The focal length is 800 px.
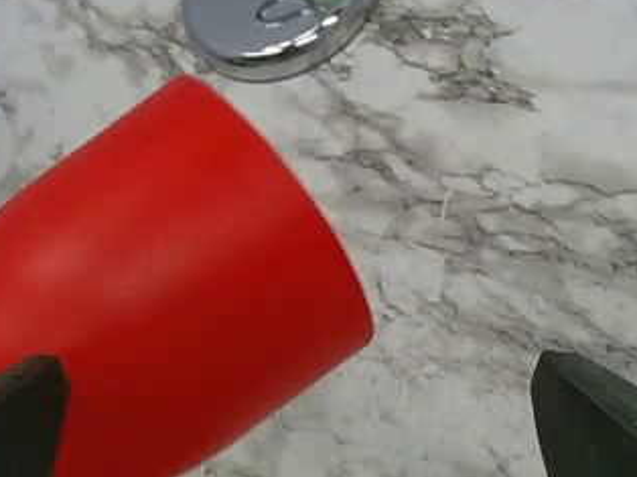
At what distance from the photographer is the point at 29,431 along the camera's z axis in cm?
13.0

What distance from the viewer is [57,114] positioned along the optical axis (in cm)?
60.0

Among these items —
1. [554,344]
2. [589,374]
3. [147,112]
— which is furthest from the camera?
[554,344]

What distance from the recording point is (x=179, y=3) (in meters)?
0.597

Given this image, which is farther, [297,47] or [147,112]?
[297,47]

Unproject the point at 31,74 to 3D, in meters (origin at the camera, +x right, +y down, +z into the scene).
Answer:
(-0.223, -0.127, 0.628)

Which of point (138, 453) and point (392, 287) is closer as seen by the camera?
point (138, 453)

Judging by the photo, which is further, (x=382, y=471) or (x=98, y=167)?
(x=382, y=471)

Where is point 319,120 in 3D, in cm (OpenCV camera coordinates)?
(0.1, -7.4, 51.3)

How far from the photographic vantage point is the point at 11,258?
16.0 cm

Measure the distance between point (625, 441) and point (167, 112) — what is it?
115mm

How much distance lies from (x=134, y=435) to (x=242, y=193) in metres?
0.054

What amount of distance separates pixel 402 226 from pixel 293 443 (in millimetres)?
138

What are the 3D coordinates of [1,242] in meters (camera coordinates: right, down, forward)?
(-0.065, 0.001, 0.165)

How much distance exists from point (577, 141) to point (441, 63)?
10.1 centimetres

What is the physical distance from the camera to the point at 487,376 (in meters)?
0.414

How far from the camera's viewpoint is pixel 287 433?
443 millimetres

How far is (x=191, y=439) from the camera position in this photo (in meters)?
0.172

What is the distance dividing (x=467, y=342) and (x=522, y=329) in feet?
0.097

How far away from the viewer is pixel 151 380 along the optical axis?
0.525 ft

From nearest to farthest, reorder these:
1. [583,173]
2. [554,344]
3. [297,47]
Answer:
[554,344] < [583,173] < [297,47]

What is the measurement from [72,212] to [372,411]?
0.296m

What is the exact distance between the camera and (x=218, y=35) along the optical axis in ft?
1.800
